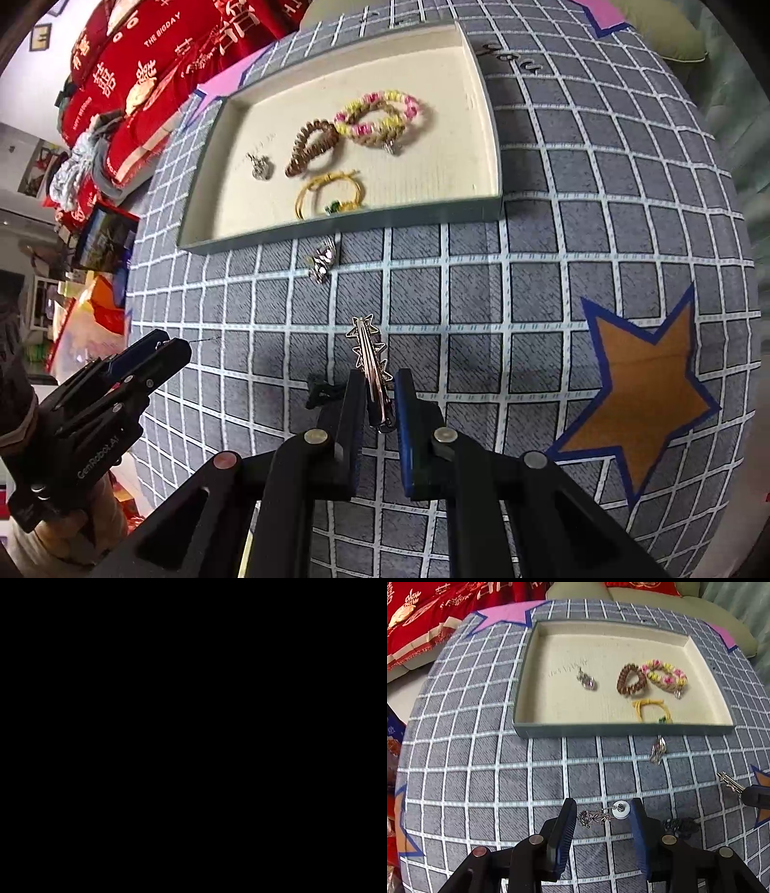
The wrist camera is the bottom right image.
Could you figure out which of the cream-lined tray located at [623, 730] and the silver pendant located at [586, 681] is farther away? Return JSON.
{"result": "silver pendant"}
Could you figure out which of the white disc located at [622, 809] and the spot at pixel [619, 736] is farther away? Return JSON.
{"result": "spot at pixel [619, 736]"}
Could you figure out which of the spot at pixel [551, 716] and the spot at pixel [605, 723] is farther away? Return JSON.
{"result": "spot at pixel [551, 716]"}
Could you figure out which of the spot at pixel [599, 672] and the spot at pixel [457, 763] is farther away? Return JSON.
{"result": "spot at pixel [599, 672]"}
How far is the white disc located at [622, 809] to the cream-lined tray located at [623, 730]? Use cm. Return JSON.
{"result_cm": 11}
Estimate the camera's range to the spot at pixel [620, 740]. Use cm. Return JSON.
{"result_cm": 23}
